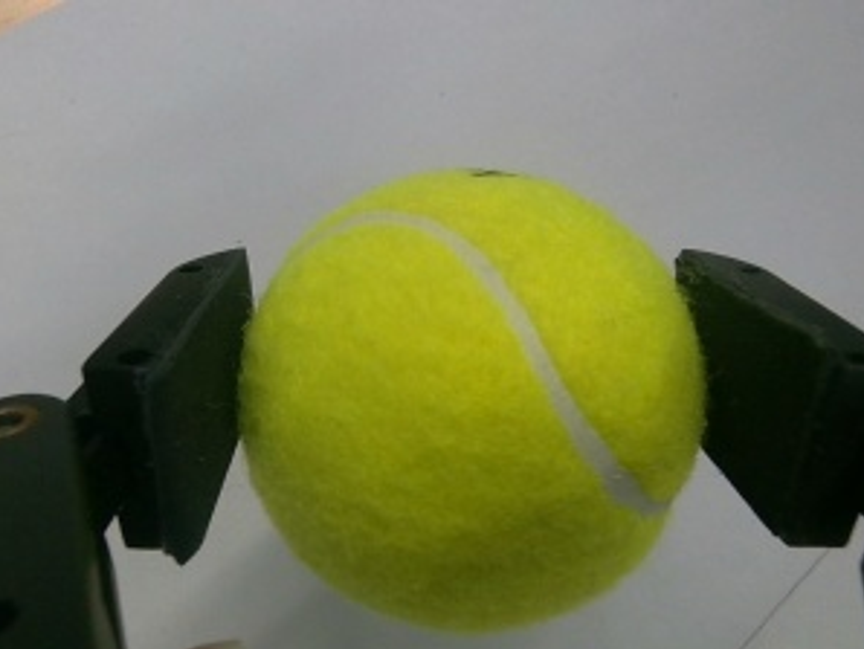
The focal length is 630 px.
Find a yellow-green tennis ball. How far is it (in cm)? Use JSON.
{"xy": [474, 372], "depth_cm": 7.7}
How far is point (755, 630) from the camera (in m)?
0.168
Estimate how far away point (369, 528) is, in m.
0.083
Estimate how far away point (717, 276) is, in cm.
9.9
